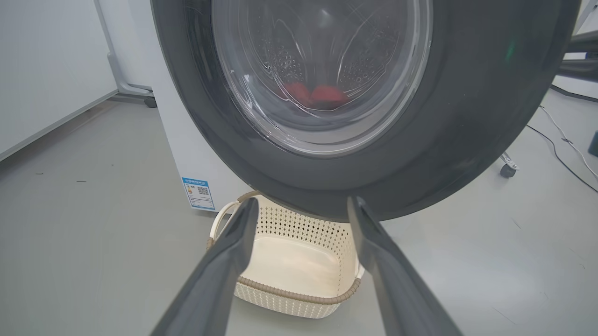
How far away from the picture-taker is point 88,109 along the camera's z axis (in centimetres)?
103.1

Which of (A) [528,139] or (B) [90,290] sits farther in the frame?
(A) [528,139]

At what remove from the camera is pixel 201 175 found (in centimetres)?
55.0

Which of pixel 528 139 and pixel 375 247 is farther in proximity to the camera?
pixel 528 139

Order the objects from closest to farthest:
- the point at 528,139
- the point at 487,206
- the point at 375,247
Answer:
the point at 375,247 → the point at 487,206 → the point at 528,139

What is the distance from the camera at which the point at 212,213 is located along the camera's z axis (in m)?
0.659

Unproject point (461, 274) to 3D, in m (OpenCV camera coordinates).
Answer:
(0.422, 0.251, 0.588)

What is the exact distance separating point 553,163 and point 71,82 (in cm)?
222.4

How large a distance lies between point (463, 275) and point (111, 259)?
87.6 centimetres

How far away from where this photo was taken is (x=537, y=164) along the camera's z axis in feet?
3.572

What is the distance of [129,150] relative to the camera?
0.837 meters

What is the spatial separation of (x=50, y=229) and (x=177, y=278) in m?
0.385

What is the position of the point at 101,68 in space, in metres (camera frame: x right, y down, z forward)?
(-0.854, -0.473, 0.938)

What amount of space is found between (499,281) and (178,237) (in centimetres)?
84.8

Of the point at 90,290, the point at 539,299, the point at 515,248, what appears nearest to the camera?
the point at 90,290

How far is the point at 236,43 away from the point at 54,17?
847 mm

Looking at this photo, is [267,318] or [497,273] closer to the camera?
[267,318]

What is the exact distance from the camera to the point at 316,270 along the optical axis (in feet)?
1.817

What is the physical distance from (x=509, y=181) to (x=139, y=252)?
1346mm

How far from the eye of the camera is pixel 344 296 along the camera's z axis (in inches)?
14.57

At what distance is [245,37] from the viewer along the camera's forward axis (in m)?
0.385

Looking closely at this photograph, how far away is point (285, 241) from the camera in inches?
23.77

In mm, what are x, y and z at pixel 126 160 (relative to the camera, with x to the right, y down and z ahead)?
(-617, -66, 795)
